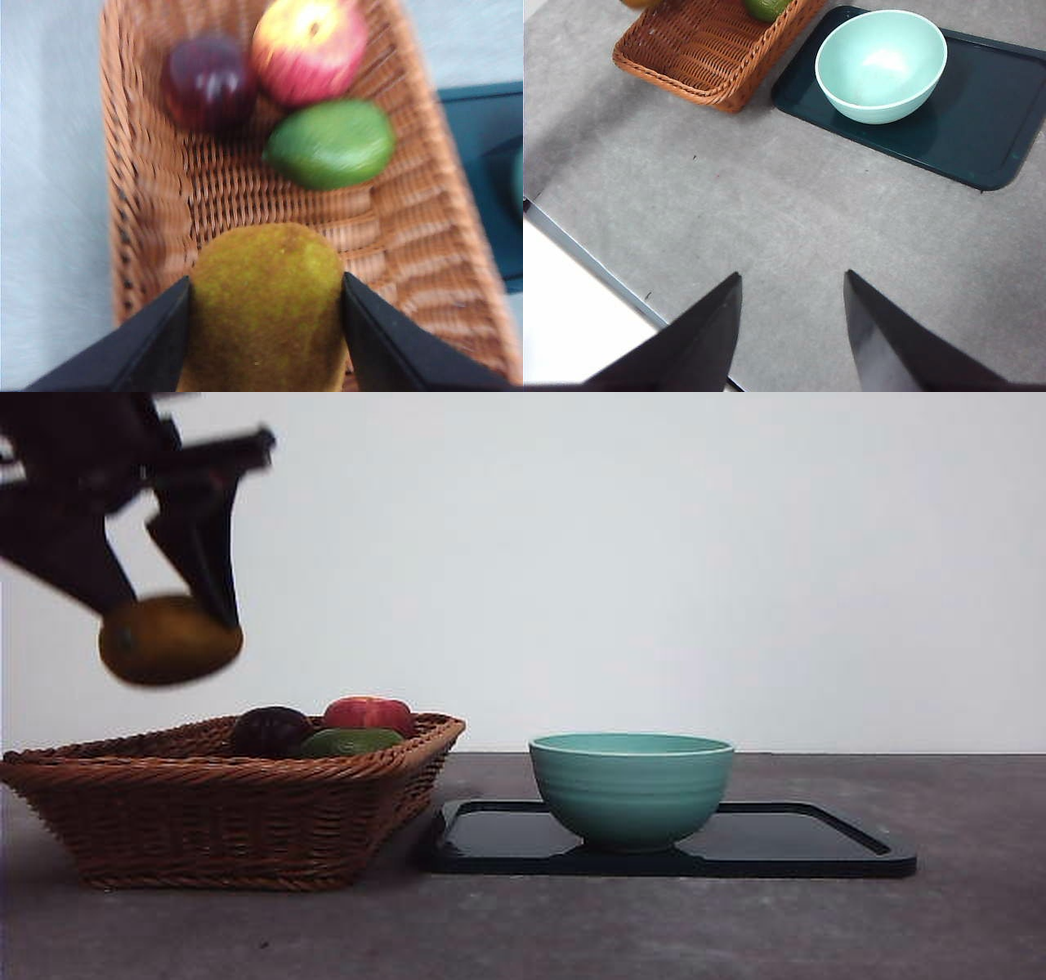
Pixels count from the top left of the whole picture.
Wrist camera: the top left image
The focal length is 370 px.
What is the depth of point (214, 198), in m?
0.249
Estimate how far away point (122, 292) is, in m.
0.179
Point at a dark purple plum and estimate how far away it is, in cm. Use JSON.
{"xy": [208, 81], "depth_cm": 21.2}
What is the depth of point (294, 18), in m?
0.218
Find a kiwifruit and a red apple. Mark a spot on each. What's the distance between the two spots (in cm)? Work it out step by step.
Kiwifruit: at (265, 306), depth ≈ 10.1 cm
Red apple: at (310, 49), depth ≈ 21.5 cm
Gap in the image plane ≈ 11.8 cm
Depth gap = 21.5 - 10.1 = 11.4 cm
Distance = √(gap in the image plane² + depth gap²) = √(11.8² + 11.4²) = 16.4 cm
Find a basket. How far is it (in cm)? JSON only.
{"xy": [408, 237], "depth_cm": 23.5}
